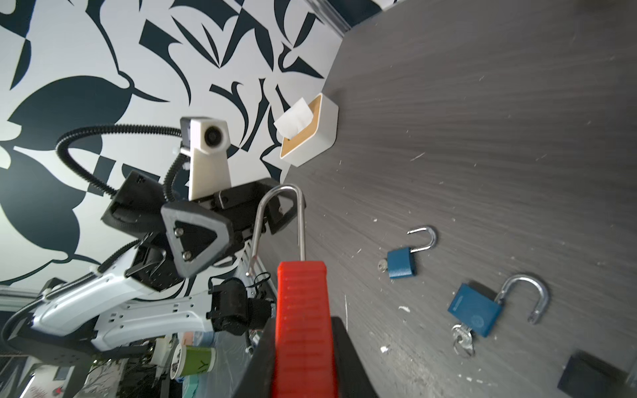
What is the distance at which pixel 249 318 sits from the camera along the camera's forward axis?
0.48 m

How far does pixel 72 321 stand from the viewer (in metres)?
0.36

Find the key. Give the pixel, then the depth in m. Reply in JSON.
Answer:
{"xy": [463, 339], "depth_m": 0.237}

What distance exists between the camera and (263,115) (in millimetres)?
717

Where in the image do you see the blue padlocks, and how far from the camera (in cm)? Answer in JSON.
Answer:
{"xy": [474, 312], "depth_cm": 22.9}

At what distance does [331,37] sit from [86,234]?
35.64 inches

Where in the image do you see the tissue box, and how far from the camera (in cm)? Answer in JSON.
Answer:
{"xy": [323, 137], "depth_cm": 53.9}

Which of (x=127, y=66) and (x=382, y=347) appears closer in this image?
(x=382, y=347)

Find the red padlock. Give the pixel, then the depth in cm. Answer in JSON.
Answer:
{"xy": [299, 310], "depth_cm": 8.0}

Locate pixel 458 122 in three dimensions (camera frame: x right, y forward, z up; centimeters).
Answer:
(22.0, 31.8, 10.5)

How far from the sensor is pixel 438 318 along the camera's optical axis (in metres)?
0.27

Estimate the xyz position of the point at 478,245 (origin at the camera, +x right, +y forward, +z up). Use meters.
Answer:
(0.200, 0.255, -0.048)

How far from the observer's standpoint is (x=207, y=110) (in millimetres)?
644

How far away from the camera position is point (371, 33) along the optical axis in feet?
1.88

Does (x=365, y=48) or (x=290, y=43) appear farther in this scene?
(x=290, y=43)

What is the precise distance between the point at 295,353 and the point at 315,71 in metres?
0.82

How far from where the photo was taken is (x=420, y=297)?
0.29m

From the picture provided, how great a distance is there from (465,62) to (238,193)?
381 mm

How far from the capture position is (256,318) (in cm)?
48.5

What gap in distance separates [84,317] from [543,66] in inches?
28.46

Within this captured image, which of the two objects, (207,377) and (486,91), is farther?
(207,377)
